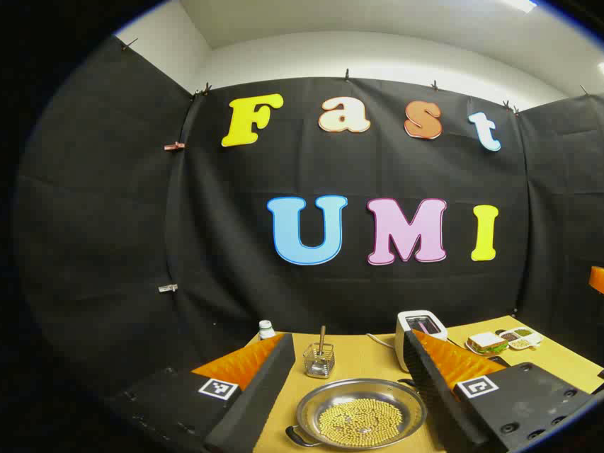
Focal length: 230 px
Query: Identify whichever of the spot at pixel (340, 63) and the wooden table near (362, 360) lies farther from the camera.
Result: The spot at pixel (340, 63).
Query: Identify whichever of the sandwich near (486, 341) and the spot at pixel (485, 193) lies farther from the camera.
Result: The spot at pixel (485, 193).
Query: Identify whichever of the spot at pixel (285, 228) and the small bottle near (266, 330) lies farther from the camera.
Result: The spot at pixel (285, 228).
